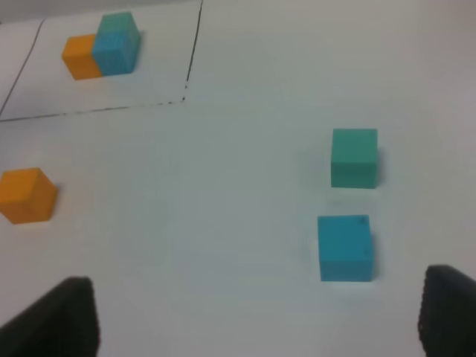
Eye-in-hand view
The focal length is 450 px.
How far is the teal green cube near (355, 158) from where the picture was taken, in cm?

39.4 centimeters.

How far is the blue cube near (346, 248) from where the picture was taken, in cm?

35.0 centimeters.

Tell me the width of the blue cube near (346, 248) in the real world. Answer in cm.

4.1 centimeters.

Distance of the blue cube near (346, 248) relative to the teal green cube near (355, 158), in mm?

85 millimeters.

